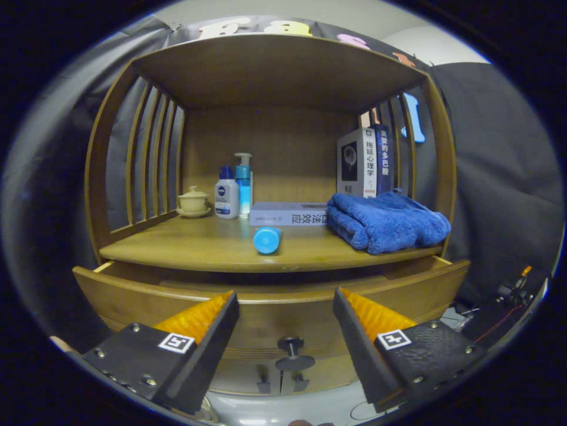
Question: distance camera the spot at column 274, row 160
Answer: Around 54.4cm

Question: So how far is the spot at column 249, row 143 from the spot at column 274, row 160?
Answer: Around 9.5cm

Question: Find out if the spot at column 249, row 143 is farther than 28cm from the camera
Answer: Yes

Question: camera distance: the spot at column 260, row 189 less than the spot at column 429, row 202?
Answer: Yes

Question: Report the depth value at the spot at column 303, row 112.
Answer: Around 52.5cm

